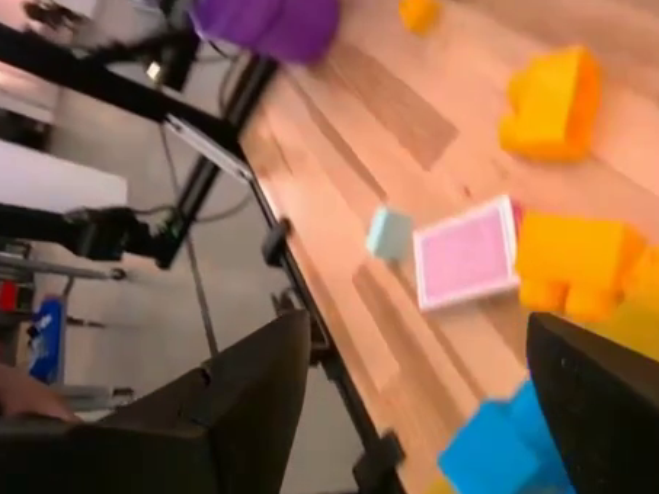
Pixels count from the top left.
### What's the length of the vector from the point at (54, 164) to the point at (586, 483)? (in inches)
176.8 in

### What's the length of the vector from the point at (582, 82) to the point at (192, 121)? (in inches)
22.9 in

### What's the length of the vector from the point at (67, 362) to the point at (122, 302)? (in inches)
26.4 in

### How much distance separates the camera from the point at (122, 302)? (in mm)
3999 mm

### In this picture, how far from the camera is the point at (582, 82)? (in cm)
29.2 cm

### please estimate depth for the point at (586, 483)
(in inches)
3.1 in

